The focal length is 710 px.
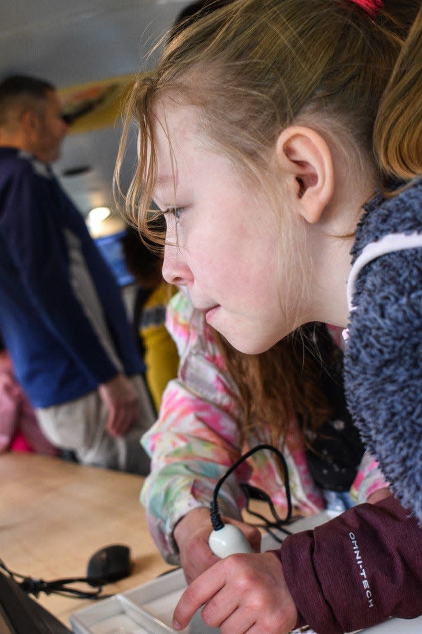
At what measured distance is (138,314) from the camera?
2613mm

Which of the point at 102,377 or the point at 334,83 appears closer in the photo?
the point at 334,83

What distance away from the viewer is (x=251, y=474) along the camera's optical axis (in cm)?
94

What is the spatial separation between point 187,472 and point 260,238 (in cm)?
35

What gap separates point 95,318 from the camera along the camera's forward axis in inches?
83.3

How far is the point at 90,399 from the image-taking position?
2060 millimetres

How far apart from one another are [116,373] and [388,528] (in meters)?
1.49

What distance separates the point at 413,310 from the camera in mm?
414

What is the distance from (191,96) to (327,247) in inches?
6.8

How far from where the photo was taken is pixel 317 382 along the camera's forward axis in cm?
86

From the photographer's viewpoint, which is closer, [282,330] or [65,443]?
[282,330]

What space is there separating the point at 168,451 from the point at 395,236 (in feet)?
1.63

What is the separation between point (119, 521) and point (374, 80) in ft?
2.74

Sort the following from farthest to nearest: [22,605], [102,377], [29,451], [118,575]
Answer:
[29,451] → [102,377] → [118,575] → [22,605]

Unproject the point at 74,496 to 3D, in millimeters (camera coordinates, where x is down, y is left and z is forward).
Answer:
(351, 267, 1404)

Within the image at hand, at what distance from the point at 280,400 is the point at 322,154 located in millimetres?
378

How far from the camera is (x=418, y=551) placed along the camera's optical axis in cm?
54

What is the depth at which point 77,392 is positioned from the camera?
2.03m

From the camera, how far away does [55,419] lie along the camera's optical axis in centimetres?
205

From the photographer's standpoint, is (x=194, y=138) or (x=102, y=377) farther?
(x=102, y=377)

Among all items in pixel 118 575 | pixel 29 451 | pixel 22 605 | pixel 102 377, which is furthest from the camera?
pixel 29 451

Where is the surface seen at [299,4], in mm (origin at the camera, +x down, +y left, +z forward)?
(-255, -72, 580)

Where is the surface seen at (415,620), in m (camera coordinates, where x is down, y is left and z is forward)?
(0.23, -0.16, 0.55)
